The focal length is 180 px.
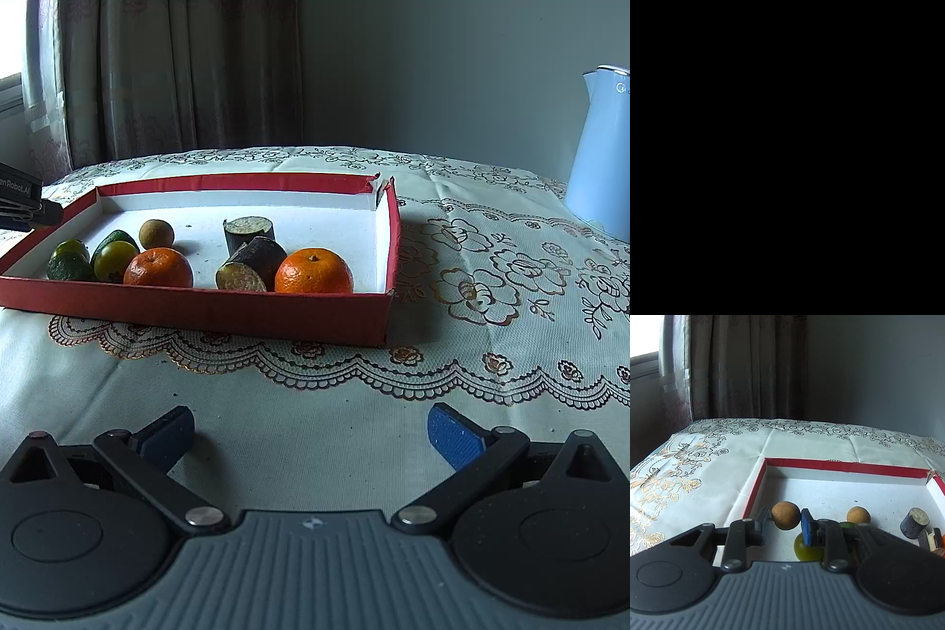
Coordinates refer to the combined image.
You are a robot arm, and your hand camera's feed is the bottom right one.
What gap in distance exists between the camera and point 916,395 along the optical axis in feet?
2.569

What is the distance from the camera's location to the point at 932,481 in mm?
260

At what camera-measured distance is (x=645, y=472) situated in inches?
11.37

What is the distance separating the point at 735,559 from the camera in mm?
65

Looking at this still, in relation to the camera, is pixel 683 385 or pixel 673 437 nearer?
pixel 673 437

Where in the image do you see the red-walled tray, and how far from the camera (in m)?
[842,466], 0.275 m

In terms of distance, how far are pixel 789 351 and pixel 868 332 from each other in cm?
50.6

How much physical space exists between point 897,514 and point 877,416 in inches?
37.46

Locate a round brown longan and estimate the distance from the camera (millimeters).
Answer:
(786,515), 136 millimeters

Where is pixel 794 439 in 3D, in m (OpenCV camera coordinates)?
(0.016, -0.076, 0.412)

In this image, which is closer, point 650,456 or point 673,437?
point 650,456

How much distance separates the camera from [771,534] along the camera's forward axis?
200mm

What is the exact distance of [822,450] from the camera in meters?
0.377

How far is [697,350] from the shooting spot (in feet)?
1.443

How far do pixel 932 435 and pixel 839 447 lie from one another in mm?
900

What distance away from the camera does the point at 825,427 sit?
496 millimetres

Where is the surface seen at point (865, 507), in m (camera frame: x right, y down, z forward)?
(0.111, 0.050, 0.238)

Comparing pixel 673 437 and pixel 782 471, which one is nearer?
pixel 782 471

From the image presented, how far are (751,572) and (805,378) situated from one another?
124.0 cm
